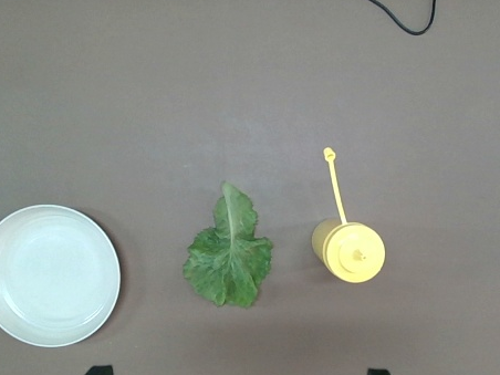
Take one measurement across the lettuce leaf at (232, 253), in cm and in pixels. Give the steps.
True size: about 14.0 cm
Endpoints: (208, 299), (255, 211)
Apparent size = sqrt((255 - 208)^2 + (299 - 211)^2) = 100 px
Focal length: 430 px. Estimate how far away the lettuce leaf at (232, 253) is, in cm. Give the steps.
Depth = focal length * true size / apparent size = 430 * 14.0 / 100 = 60.2 cm
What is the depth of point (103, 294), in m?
0.60
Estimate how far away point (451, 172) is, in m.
0.61
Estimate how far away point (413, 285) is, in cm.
61.4
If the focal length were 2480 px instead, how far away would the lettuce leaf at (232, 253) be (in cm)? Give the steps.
Depth = focal length * true size / apparent size = 2480 * 14.0 / 100 = 347.2 cm
